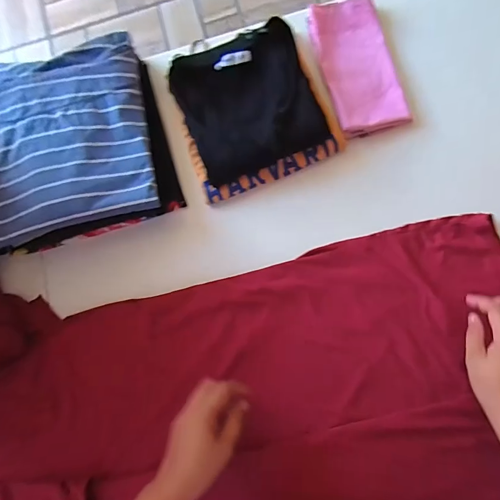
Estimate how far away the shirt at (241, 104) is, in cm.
48.7
